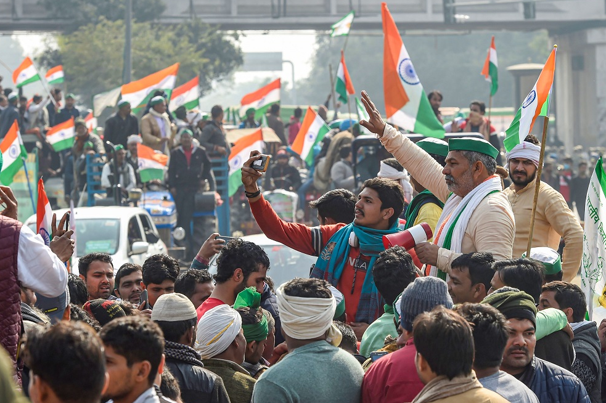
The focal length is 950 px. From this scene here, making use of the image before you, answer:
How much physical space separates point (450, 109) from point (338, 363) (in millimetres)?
34410

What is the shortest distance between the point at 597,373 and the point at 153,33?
122 ft

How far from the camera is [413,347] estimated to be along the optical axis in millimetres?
3693

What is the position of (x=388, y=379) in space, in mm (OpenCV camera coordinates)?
(331, 688, 3674)

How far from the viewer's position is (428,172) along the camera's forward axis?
6.30m

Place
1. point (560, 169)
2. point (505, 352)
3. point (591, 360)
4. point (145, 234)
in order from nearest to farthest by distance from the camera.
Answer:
point (505, 352) < point (591, 360) < point (145, 234) < point (560, 169)

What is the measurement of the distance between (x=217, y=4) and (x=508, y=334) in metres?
44.7

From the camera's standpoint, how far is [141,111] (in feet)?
74.8

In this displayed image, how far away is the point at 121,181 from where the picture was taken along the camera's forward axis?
16.1 meters

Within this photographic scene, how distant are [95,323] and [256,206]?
1.39 meters

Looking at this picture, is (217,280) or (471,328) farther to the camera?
(217,280)

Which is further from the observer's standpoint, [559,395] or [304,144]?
[304,144]

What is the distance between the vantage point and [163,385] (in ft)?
11.2

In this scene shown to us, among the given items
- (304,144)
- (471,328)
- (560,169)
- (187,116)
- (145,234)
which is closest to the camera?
(471,328)

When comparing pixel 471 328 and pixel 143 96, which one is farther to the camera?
pixel 143 96

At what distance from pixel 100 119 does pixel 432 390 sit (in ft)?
108

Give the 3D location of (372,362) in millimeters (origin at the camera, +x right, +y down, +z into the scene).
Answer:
(311, 717, 4241)

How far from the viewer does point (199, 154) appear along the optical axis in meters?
15.6

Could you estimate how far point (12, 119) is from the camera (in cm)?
2017

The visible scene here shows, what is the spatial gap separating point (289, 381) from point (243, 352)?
0.87 metres

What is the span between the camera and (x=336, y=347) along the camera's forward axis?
3.81 metres

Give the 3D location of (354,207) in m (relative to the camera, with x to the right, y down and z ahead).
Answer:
(0.35, 0.04, 6.47)

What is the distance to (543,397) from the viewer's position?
148 inches
